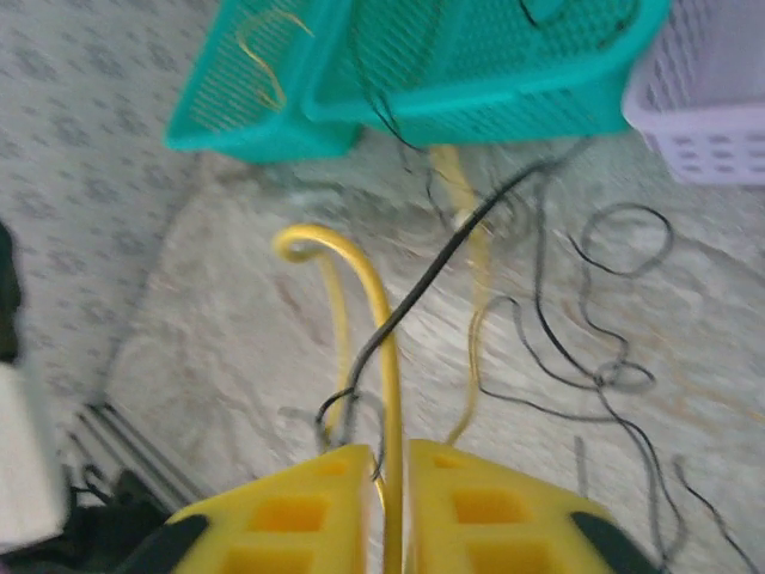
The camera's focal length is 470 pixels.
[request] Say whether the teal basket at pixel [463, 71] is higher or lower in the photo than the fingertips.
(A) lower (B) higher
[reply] B
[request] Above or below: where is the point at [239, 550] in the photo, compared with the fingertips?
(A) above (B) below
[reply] B
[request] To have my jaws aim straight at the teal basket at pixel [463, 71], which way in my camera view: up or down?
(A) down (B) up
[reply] B
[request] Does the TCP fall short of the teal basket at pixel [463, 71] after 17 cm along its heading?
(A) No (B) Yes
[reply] B
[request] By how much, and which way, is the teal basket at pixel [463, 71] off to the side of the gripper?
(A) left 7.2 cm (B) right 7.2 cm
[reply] B
